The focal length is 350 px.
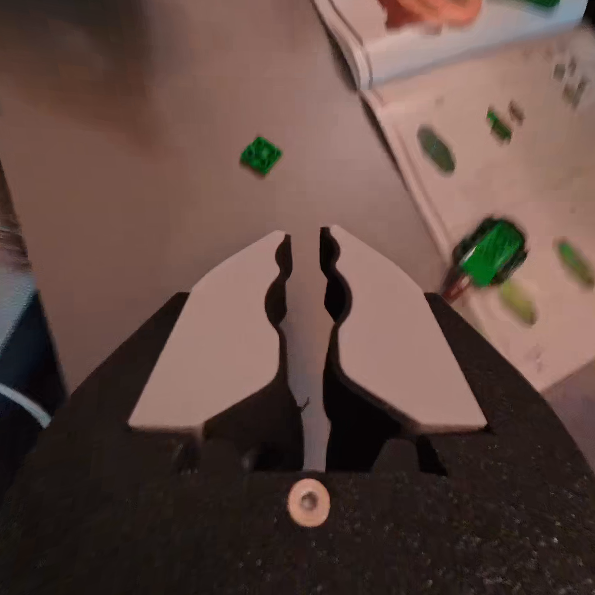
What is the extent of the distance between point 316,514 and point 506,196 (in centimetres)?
20.8

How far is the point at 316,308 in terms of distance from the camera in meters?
0.18

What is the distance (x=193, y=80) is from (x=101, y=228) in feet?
0.31

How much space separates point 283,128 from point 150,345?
149 mm

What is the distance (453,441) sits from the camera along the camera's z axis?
6.3 centimetres

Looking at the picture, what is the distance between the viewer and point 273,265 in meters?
0.10

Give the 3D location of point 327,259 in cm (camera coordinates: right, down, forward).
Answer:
(1.1, -1.5, 12.4)

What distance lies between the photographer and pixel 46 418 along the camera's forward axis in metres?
0.22

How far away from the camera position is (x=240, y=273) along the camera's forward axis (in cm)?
10.1

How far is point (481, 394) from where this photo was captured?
0.07 m

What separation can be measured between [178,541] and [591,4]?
1.189 ft

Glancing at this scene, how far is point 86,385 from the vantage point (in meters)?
0.07

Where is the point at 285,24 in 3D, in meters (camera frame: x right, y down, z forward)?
(-0.007, -0.163, 0.191)

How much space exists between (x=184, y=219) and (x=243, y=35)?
0.12 m

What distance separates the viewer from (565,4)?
201mm

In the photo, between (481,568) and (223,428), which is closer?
(481,568)

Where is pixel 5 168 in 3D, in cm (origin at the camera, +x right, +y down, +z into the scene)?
(-13.8, -6.3, 16.5)

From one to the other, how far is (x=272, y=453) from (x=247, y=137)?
15.8 centimetres

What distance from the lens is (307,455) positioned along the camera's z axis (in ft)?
0.56
